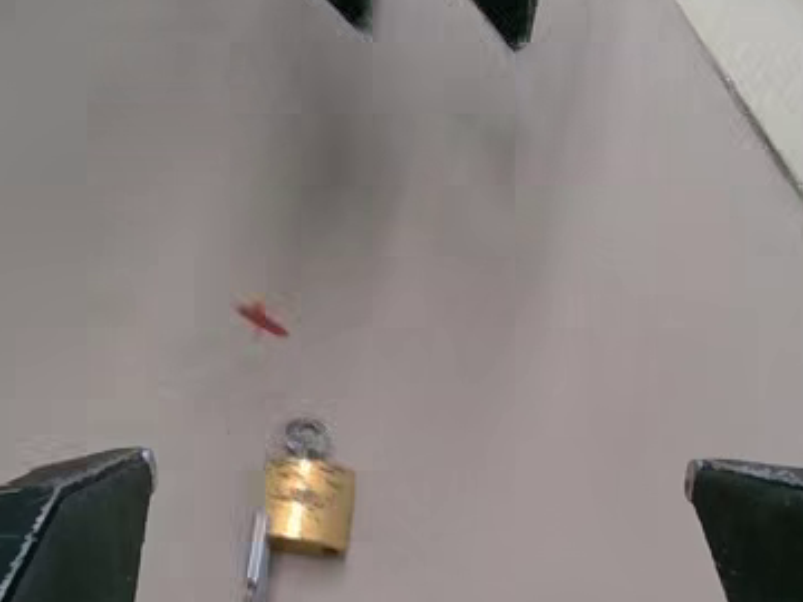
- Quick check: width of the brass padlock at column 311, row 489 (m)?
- 0.023 m.
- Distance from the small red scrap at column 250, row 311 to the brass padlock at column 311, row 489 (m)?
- 0.061 m.
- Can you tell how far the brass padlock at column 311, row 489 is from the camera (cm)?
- 22.4 cm.
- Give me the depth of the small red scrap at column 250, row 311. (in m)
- 0.254 m.
